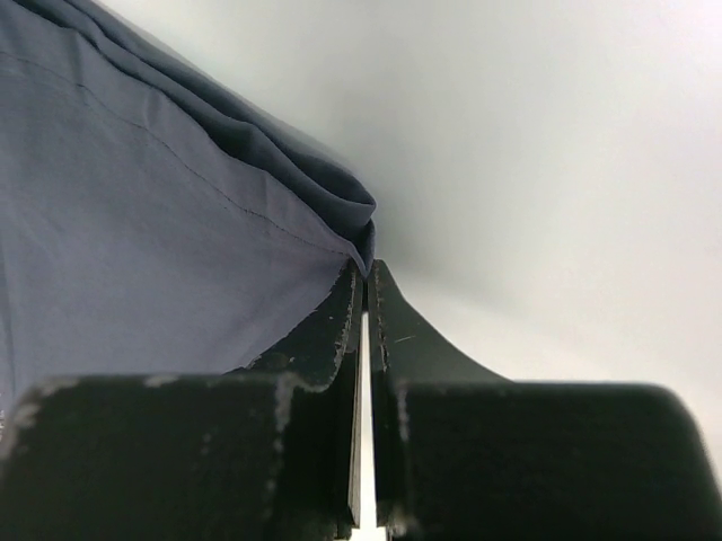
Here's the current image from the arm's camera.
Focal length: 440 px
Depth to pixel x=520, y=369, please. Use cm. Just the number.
16.6
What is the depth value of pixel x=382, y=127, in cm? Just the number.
13.6
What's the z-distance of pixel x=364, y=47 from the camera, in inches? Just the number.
5.0
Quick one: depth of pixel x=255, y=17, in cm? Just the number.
13.0
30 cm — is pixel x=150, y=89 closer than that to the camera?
Yes.
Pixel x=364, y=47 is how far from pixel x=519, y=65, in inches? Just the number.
1.7
